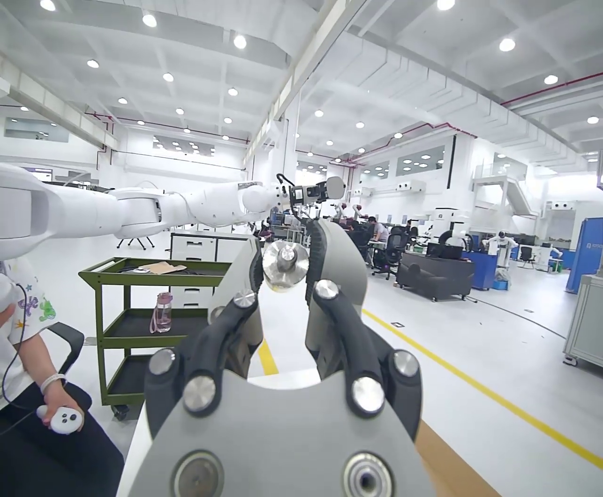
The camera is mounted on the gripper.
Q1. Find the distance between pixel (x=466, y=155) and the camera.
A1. 16.1 feet

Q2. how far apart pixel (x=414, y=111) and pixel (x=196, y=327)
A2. 16.6 feet

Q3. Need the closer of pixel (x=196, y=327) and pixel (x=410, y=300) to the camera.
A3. Pixel (x=196, y=327)

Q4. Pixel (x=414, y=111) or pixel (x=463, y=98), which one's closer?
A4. Pixel (x=463, y=98)

